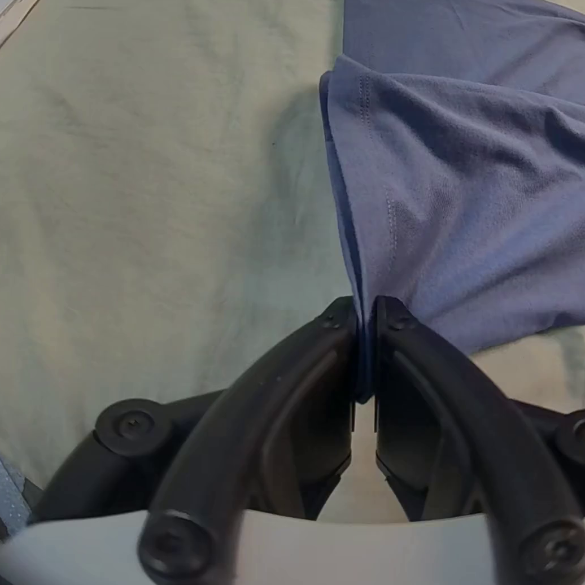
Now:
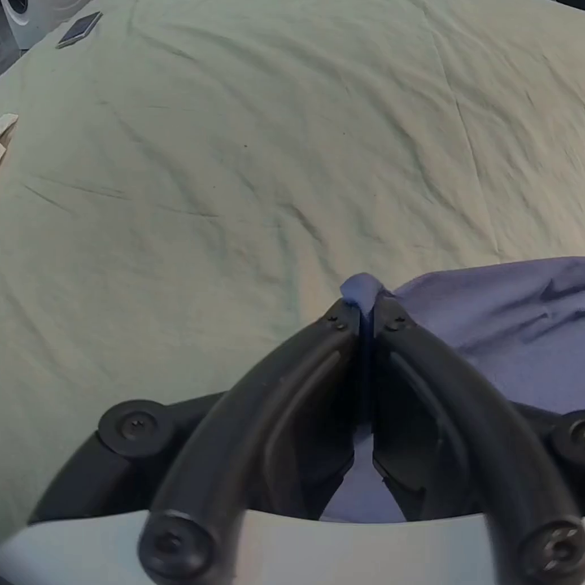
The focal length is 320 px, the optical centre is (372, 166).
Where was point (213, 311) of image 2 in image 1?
[271, 56]
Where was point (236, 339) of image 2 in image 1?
[293, 75]
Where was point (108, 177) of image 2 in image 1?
out of view
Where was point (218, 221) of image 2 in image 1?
out of view
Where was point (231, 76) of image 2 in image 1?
out of view
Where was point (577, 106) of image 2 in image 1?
out of view
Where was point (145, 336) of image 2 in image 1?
[194, 82]
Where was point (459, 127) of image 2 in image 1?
out of view
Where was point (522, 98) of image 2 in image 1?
out of view
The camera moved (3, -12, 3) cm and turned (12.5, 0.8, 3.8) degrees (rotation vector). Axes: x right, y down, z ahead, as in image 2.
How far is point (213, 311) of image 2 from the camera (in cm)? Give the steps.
In image 1: (271, 56)
Lens distortion: too large to triangulate
Estimated depth ≈ 18.0 cm
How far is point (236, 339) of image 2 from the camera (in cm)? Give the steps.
In image 1: (293, 75)
Lens distortion: too large to triangulate
Estimated depth ≈ 17.1 cm
